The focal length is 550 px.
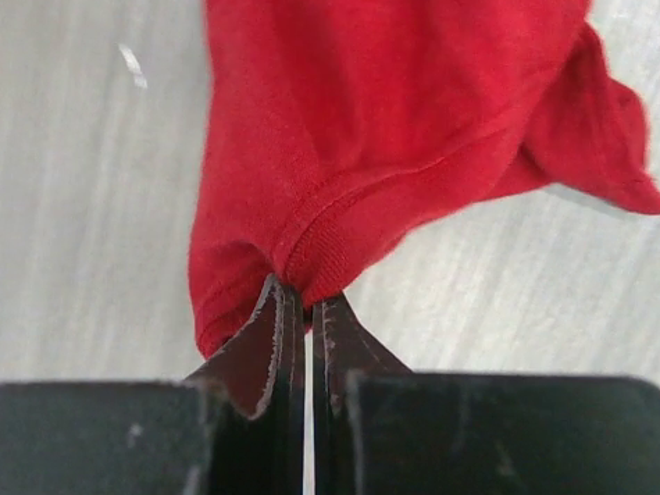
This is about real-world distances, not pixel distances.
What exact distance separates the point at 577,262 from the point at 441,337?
0.08 meters

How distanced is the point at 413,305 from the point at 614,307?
0.10 m

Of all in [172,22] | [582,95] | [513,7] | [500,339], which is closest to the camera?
[513,7]

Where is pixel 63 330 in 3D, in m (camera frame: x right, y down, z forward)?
(-0.158, 0.049, 0.321)

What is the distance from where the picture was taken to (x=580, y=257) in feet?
0.89

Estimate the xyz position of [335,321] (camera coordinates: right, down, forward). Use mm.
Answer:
(1, 14, 107)

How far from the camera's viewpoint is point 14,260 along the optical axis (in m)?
0.31

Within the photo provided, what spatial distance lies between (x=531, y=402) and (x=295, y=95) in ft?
0.55

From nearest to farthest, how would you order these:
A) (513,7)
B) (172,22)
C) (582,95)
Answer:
(513,7) → (582,95) → (172,22)

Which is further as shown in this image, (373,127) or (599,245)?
(599,245)

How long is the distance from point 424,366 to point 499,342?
41 mm

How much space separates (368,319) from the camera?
29.3cm

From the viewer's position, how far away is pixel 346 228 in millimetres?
147

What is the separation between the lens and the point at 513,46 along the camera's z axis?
19.4cm

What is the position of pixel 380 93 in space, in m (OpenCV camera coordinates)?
(0.019, -0.057, 0.201)

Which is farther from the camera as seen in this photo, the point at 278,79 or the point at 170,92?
the point at 170,92

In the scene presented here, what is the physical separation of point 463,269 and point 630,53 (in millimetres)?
124

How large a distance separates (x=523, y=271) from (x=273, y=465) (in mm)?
246

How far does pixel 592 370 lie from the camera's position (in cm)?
28.5

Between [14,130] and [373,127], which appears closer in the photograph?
[373,127]

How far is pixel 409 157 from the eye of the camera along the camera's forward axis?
0.658 feet

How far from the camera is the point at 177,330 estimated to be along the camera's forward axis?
0.31 meters

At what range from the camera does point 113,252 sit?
30.3 cm
